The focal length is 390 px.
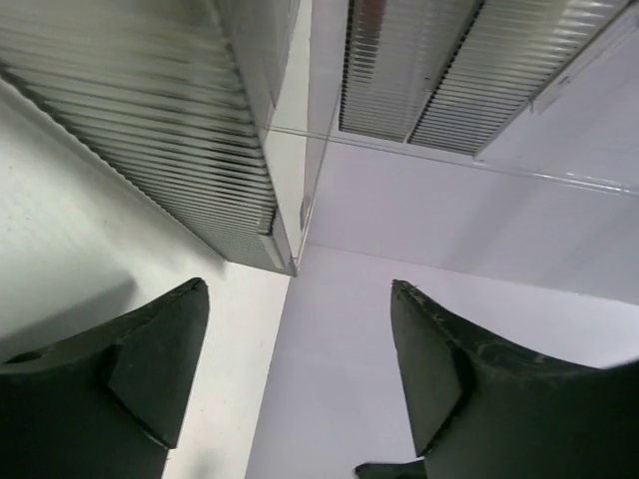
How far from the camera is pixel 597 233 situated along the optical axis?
0.642 meters

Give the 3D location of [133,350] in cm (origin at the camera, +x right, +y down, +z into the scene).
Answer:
(-4.1, 2.5, 8.9)

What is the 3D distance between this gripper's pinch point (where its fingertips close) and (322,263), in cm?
70.1

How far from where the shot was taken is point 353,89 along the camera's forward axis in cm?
23.2

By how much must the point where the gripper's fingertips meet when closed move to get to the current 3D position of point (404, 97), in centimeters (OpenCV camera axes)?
(6.0, -10.2, 7.9)

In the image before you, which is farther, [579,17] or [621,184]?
[621,184]

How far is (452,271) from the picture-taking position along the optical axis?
2.791 ft

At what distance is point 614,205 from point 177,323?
680 mm

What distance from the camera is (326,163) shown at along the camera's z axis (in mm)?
636

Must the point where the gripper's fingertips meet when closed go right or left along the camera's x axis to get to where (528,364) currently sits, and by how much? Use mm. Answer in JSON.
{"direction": "right", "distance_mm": 44}

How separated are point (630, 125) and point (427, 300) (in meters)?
0.505

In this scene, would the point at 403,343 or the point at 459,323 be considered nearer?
the point at 459,323

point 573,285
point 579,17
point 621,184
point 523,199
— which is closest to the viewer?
point 579,17

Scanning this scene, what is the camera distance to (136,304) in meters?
0.153

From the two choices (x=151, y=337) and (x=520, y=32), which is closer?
(x=151, y=337)

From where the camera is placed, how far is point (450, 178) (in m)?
0.603

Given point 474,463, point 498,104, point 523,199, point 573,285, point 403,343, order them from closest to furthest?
point 474,463 < point 403,343 < point 498,104 < point 523,199 < point 573,285

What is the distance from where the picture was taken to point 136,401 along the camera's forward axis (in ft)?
0.297

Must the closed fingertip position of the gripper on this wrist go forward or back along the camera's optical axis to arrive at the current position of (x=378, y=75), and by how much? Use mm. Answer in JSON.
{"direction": "forward", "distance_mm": 62}

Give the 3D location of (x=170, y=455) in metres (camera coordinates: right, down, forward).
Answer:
(-0.081, 0.122, 0.222)

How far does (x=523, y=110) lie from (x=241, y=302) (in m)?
0.261

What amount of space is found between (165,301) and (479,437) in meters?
0.089

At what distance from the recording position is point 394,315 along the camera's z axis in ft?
0.464

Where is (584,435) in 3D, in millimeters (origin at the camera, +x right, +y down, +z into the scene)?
(33, 23, 47)

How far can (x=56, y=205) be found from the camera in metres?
0.100

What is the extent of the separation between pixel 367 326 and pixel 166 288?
64.9 cm

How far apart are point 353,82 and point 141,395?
0.642ft
